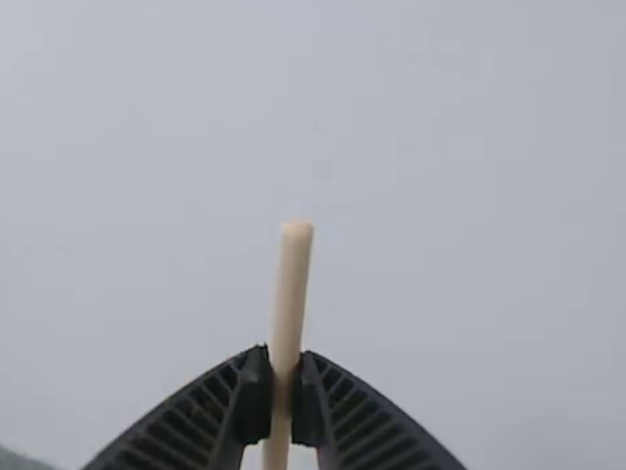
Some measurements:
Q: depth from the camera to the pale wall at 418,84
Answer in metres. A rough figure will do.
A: It's 0.34m away.
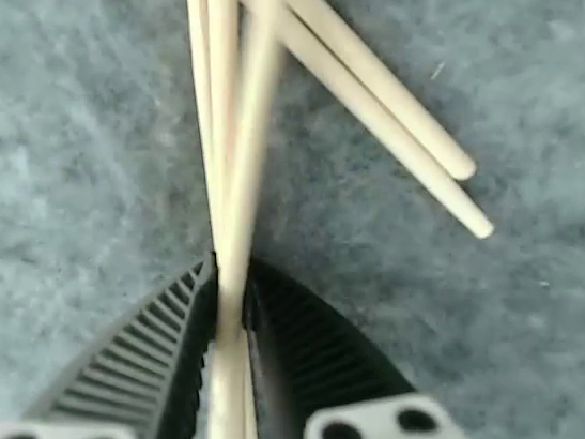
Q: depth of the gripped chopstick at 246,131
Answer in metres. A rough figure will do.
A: It's 0.11m away.
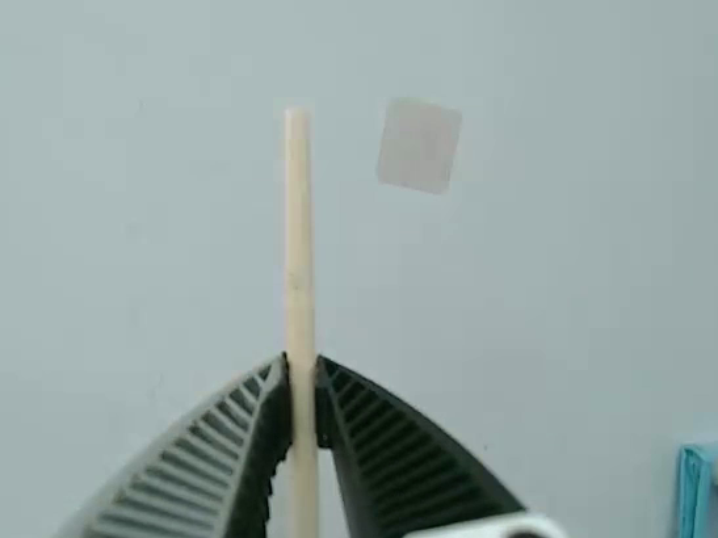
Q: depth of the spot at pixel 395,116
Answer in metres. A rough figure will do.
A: It's 0.40m away.
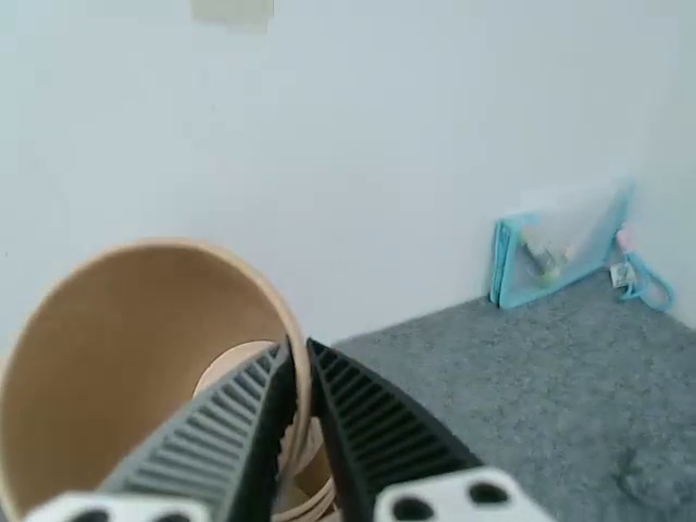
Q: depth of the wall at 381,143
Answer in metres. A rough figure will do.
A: It's 0.45m away.
